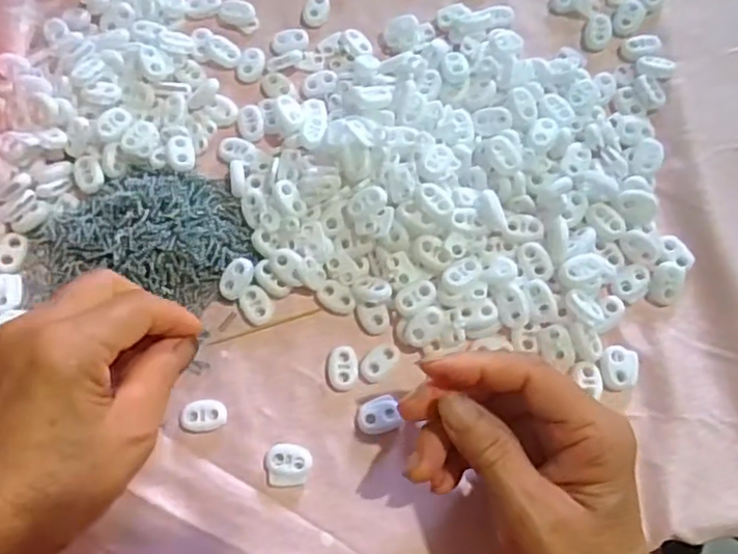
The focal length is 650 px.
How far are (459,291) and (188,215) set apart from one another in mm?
148

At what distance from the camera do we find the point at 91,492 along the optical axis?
0.253 metres

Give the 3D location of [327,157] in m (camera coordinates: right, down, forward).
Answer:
(-0.023, -0.065, 0.354)

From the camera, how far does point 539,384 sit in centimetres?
26.3

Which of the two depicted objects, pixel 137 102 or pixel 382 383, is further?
pixel 137 102

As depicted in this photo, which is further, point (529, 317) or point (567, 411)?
point (529, 317)

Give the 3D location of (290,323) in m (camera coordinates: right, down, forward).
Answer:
(-0.042, 0.024, 0.345)

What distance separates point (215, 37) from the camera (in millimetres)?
389

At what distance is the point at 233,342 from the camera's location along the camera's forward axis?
341 mm

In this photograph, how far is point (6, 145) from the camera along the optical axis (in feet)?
1.171

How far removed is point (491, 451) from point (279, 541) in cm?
11.8

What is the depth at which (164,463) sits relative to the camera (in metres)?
0.320

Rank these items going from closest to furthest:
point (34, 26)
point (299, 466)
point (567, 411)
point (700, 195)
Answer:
1. point (567, 411)
2. point (299, 466)
3. point (700, 195)
4. point (34, 26)

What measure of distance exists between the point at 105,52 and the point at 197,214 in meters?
0.118

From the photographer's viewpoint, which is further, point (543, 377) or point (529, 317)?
point (529, 317)

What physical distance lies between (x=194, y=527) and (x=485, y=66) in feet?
0.953

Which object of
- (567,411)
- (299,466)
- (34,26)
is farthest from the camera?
(34,26)

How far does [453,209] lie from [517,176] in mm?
43

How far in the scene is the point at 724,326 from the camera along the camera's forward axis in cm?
33.5

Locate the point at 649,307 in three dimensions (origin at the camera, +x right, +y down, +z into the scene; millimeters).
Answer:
(146, 16, 339)

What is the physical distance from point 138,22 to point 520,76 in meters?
0.228

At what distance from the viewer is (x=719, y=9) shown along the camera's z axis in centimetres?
40.0

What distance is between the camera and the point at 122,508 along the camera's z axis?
0.313 metres
